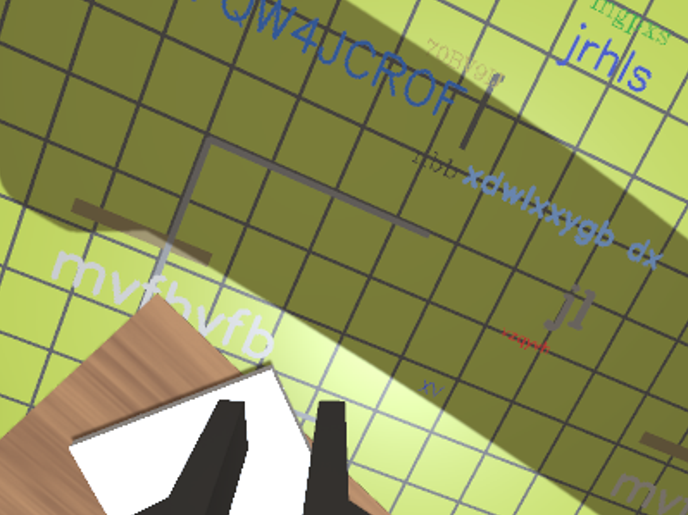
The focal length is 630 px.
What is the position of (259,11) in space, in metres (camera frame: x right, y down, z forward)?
(-0.030, -0.088, 0.228)

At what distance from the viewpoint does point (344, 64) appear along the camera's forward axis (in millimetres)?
233

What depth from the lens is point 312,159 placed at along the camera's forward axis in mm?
240

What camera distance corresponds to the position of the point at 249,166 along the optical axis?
0.789 feet

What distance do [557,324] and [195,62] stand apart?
0.175m

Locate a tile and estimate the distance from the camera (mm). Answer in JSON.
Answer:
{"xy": [162, 445], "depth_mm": 259}

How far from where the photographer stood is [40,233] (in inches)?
9.65

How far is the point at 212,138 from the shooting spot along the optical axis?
23.8cm

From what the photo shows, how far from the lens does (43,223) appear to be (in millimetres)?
244

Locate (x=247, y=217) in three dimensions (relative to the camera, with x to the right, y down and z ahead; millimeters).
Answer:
(-37, -15, 245)

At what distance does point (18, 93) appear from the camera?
9.20 inches

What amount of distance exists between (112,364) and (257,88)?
4.89 inches

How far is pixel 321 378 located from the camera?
260mm
